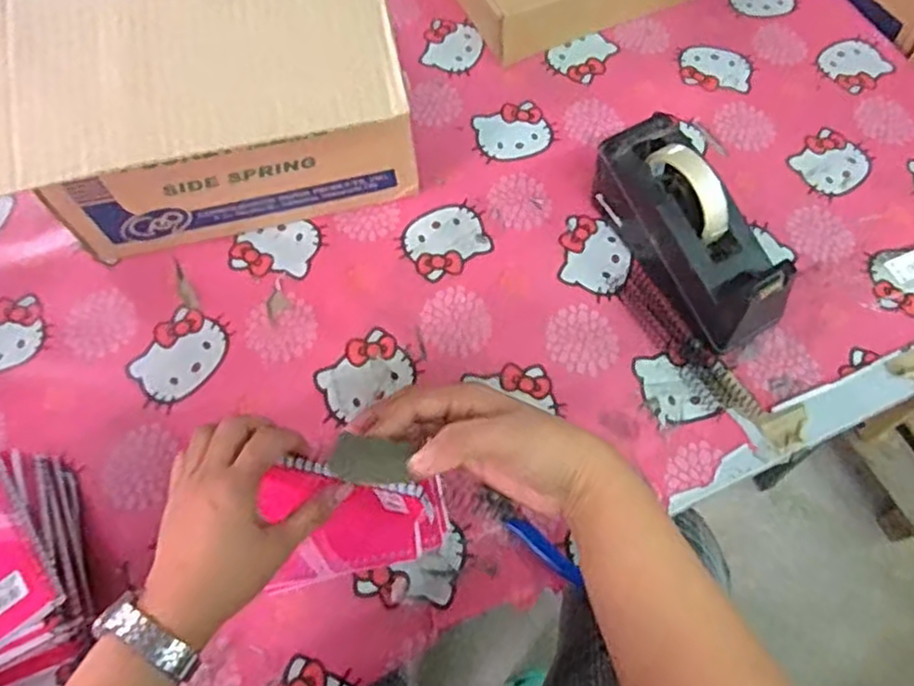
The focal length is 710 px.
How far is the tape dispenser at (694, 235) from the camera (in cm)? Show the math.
Endpoints: (615, 134), (766, 330)
Actual size ≈ 22.2 cm
Size in pixels = √((766 − 615)² + (330 − 134)²) = 247 px
Depth = focal length × actual size / size in pixels = 710 × 22.2 / 247 = 63.8 cm
